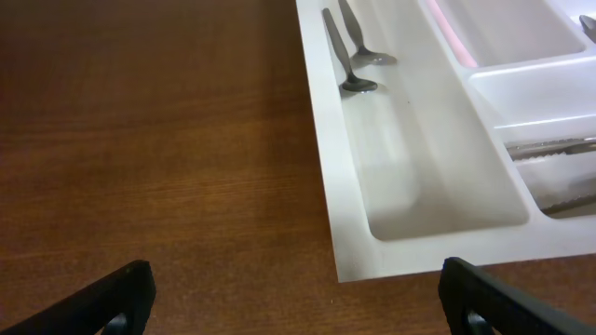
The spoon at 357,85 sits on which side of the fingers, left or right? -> right
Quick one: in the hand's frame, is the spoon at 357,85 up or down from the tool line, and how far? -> up: 24 millimetres
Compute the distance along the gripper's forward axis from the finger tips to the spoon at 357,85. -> 184 millimetres
